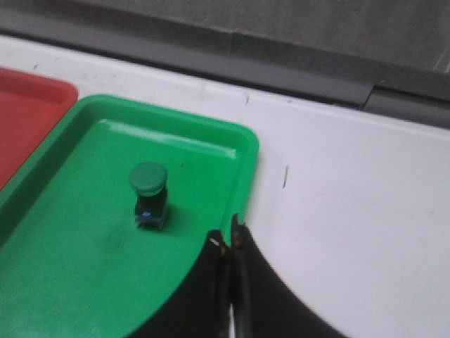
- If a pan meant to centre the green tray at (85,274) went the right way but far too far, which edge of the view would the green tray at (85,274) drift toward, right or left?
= right
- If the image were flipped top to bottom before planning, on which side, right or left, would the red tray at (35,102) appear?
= left
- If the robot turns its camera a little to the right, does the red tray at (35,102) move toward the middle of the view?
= no
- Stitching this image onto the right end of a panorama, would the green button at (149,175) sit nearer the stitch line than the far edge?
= yes
